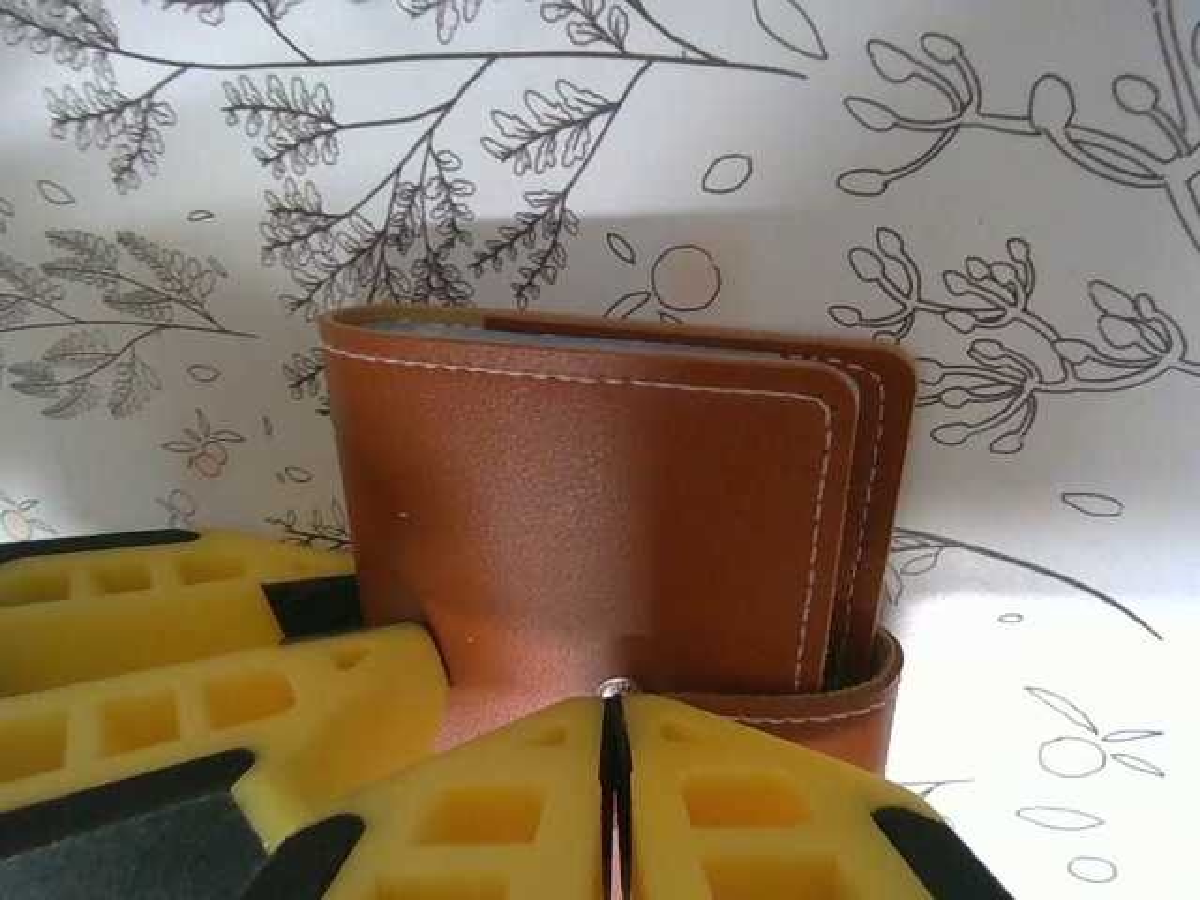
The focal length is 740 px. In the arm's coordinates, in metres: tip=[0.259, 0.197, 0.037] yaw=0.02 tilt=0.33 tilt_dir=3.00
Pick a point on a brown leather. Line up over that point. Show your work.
Brown leather: pixel (660, 516)
Spot straight below the gripper: (637, 678)
Offset right in the image ≈ 0.004 m
Offset up in the image ≈ 0.026 m
Image right, in the arm's axes = (cos(yaw), sin(yaw)) = (cos(0.02), sin(0.02)) = (1.000, 0.020)
Image up, in the arm's axes = (-sin(yaw), cos(yaw)) = (-0.020, 1.000)
Move = offset right · image right + offset up · image up = 0.004 · (1.000, 0.020) + 0.026 · (-0.020, 1.000) = (0.003, 0.026) m
New position = tip + move = (0.259, 0.197) + (0.003, 0.026) = (0.262, 0.223) m
Length of the move = √(0.003² + 0.026²) = 0.026 m
Already lined up (within 0.02 m)? 0.026 ≥ 0.02, so no
